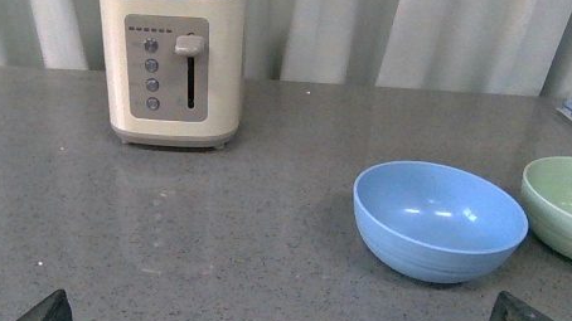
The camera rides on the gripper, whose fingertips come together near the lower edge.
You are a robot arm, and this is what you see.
if the hand moves 14 cm straight ahead, does it still fall short of the blue bowl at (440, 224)
Format: JSON Answer: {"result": true}
left/right distance from the fingertips to the blue bowl
(Unit: centimetres) Format: JSON Positive means right. Answer: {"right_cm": 18.0}
